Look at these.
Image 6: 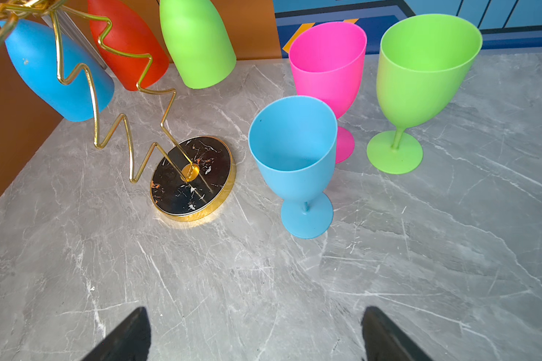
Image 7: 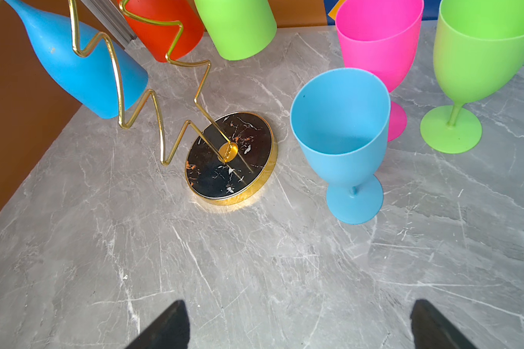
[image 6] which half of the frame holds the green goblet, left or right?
Right.

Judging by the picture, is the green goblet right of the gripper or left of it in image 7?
Right.

